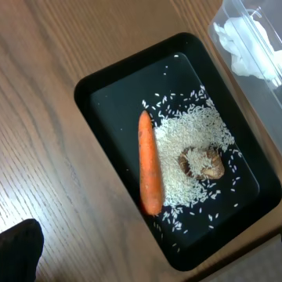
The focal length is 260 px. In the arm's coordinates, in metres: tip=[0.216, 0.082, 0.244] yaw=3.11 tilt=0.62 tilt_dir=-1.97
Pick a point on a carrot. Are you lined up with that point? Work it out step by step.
Carrot: pixel (149, 160)
Where the gripper would land if it went straight down: (115, 187)
Gap right in the image ~ 0.042 m
Gap up in the image ~ 0.036 m
Image right, in the arm's axes = (cos(yaw), sin(yaw)) = (cos(3.11), sin(3.11)) = (-1.000, 0.032)
Image up, in the arm's axes = (-sin(yaw), cos(yaw)) = (-0.032, -1.000)
Move = gap right * image right + gap up * image up = 0.042 * (-1.000, 0.032) + 0.036 * (-0.032, -1.000) = (-0.043, -0.035) m
Target = tip + move = (0.216, 0.082) + (-0.043, -0.035) = (0.173, 0.047) m
Distance to move = sqrt((-0.043)**2 + (-0.035)**2) = 0.055 m
Lined up (within 0.02 m)? 0.055 >= 0.02, so no
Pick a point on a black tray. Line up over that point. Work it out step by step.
Black tray: pixel (99, 94)
Where the gripper would land if it went straight down: (115, 187)
Gap right in the image ~ -0.025 m
Gap up in the image ~ 0.126 m
Image right, in the arm's axes = (cos(yaw), sin(yaw)) = (cos(3.11), sin(3.11)) = (-1.000, 0.032)
Image up, in the arm's axes = (-sin(yaw), cos(yaw)) = (-0.032, -1.000)
Move = gap right * image right + gap up * image up = -0.025 * (-1.000, 0.032) + 0.126 * (-0.032, -1.000) = (0.021, -0.127) m
Target = tip + move = (0.216, 0.082) + (0.021, -0.127) = (0.237, -0.045) m
Distance to move = sqrt(0.021**2 + (-0.127)**2) = 0.129 m
Lined up already (within 0.02 m)? 0.129 >= 0.02, so no
